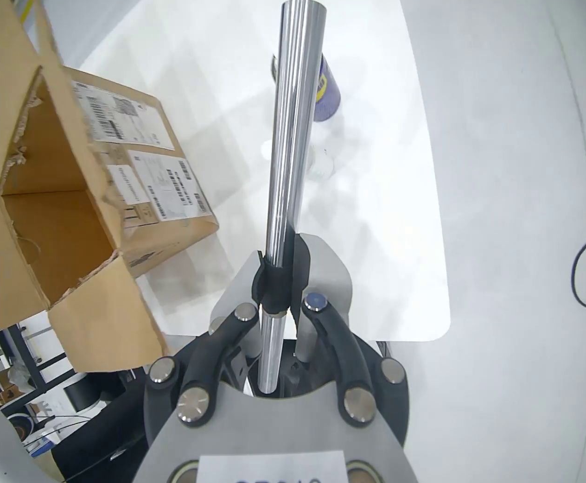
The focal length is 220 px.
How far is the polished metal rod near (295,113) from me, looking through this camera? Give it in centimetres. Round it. 9 cm.
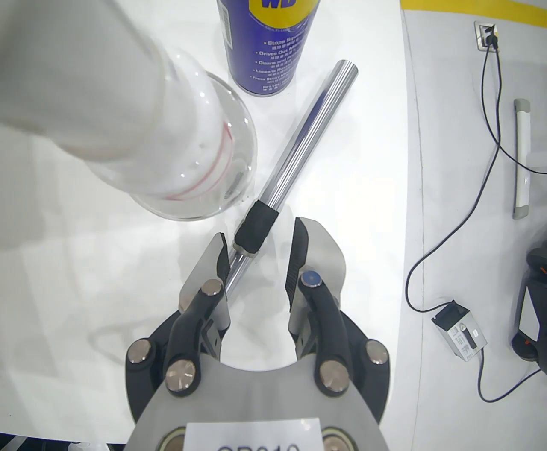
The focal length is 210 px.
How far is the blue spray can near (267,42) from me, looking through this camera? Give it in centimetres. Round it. 9 cm.
